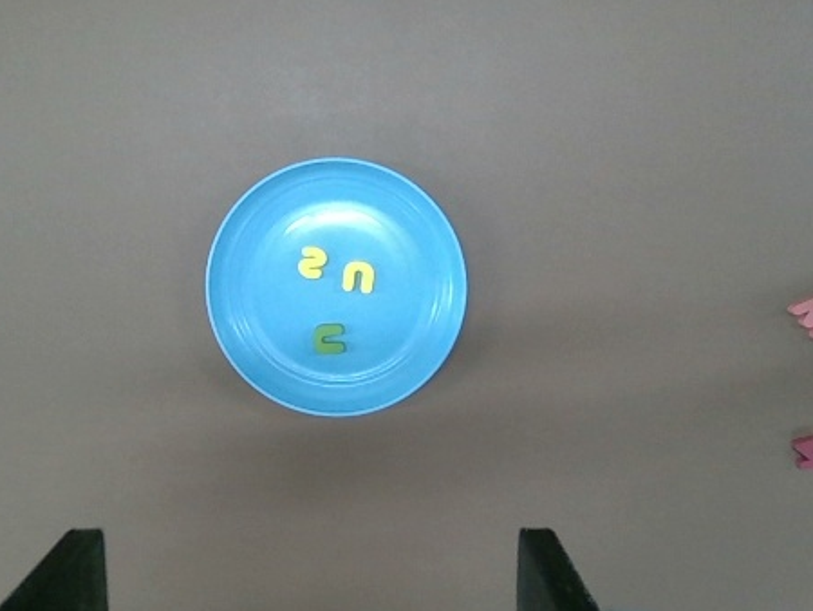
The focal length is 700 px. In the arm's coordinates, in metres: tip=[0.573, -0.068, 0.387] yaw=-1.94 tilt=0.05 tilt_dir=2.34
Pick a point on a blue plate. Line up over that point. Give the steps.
Blue plate: at (338, 284)
Spot straight below the gripper: (356, 292)
Gap right in the picture ~ -0.013 m
Gap up in the picture ~ 0.006 m
Picture right, in the arm's axes = (cos(yaw), sin(yaw)) = (cos(-1.94), sin(-1.94)) = (-0.361, -0.933)
Picture up, in the arm's axes = (-sin(yaw), cos(yaw)) = (0.933, -0.361)
Move = gap right * picture right + gap up * picture up = -0.013 * (-0.361, -0.933) + 0.006 * (0.933, -0.361) = (0.010, 0.010) m
Target = tip + move = (0.573, -0.068) + (0.010, 0.010) = (0.583, -0.058) m
Length of the move = sqrt(0.010**2 + 0.010**2) = 0.014 m
Lined up to begin with (within 0.02 m)? 0.014 < 0.02, so yes
